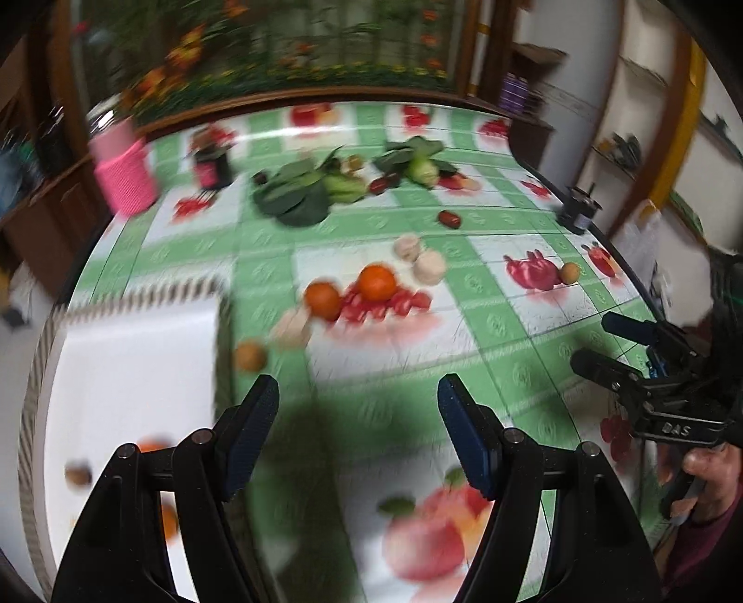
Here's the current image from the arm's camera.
[request] To keep the pink knitted bottle at pixel (127, 185) from colliding with the orange fruit at pixel (377, 283), which sideways direction in the image should it not be moved, left or right?
[reply] Right
[request] Measuring how far the pink knitted bottle at pixel (127, 185) is from the orange fruit at pixel (377, 283), with the tape's end hooked on the orange fruit at pixel (377, 283), which way does the tape run across the photo: right or left?
[reply] Left
